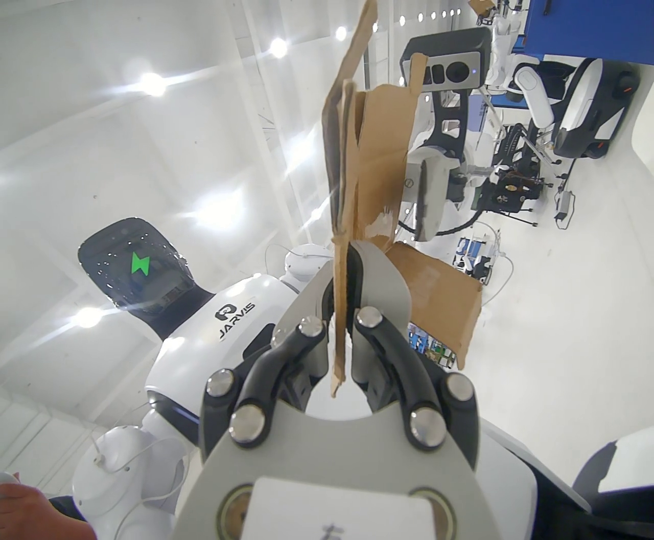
Q1. Which sits further from the lens, the cardboard located at <376, 154> or point <134, 72>? Answer in a sentence.
A1. Comparing how far point <134, 72> and the cardboard located at <376, 154> are from the camera, the farther is point <134, 72>.

Q2. Which sits further from the lens, point <237, 223> or point <560, 412>? Answer in a sentence.
A2. Comparing how far point <560, 412> and point <237, 223> are from the camera, the farther is point <237, 223>.

Q3. Which sits further from the lens, point <122, 331> or point <250, 263>? Answer in a sentence.
A3. Comparing how far point <250, 263> and point <122, 331> are from the camera, the farther is point <250, 263>.

Q4. Which sits further from the lens, point <149, 167> or point <305, 25>? Answer in a sentence.
A4. Comparing how far point <305, 25> and point <149, 167> are from the camera, the farther is point <305, 25>.

